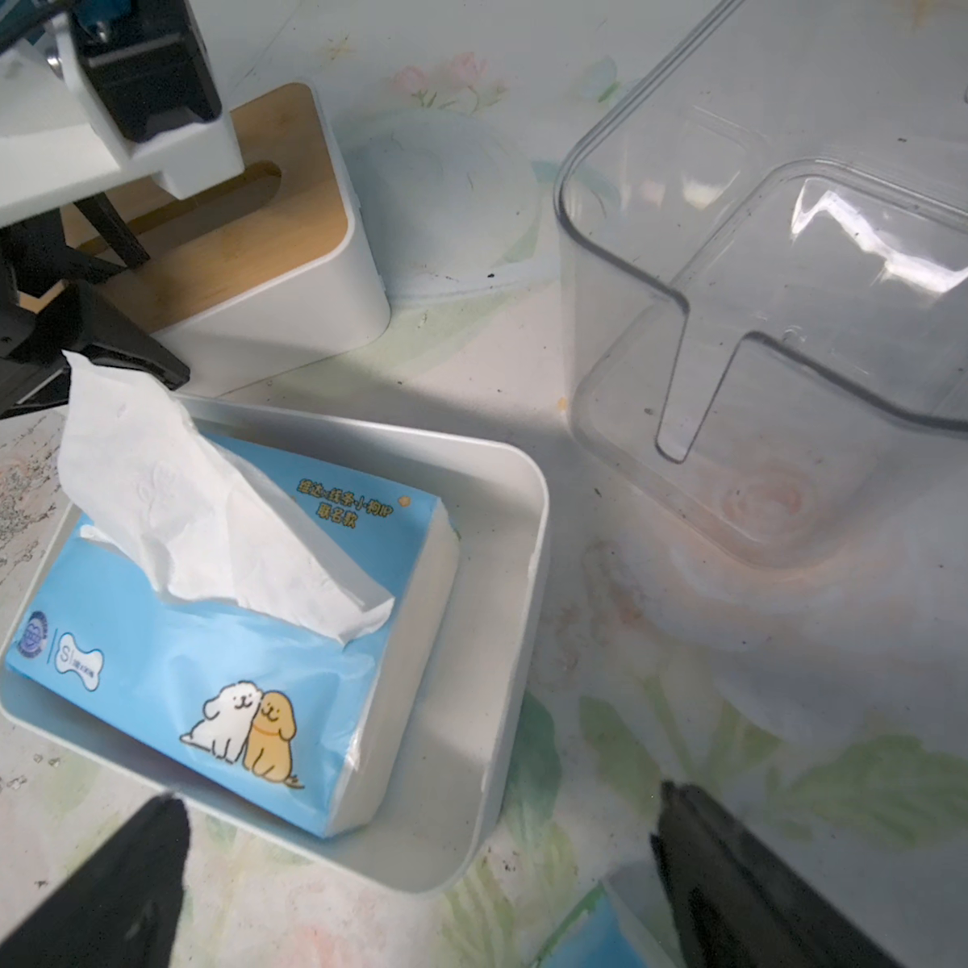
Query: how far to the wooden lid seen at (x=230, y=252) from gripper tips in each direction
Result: left 78 mm, up 73 mm and forward 187 mm
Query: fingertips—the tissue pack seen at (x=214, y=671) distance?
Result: 97 mm
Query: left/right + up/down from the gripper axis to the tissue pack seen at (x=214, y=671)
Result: left 62 mm and down 32 mm
